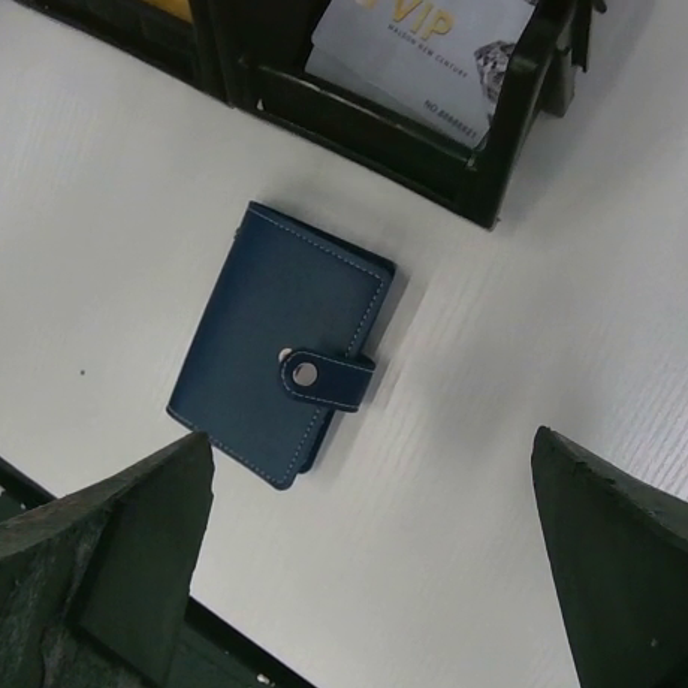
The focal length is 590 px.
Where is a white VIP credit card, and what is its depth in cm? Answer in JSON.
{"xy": [424, 53], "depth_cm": 23.3}
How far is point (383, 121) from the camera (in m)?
0.204
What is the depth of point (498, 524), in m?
0.246
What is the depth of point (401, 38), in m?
0.235
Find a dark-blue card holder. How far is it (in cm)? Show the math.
Pixel: (274, 362)
Endpoints: (239, 462), (331, 237)
Apparent size = sqrt((331 - 239)**2 + (462 - 237)**2) = 243 px
Physical size ~ 10.7 cm
Depth = focal length * physical size / apparent size = 590 * 10.7 / 243 = 26.0 cm
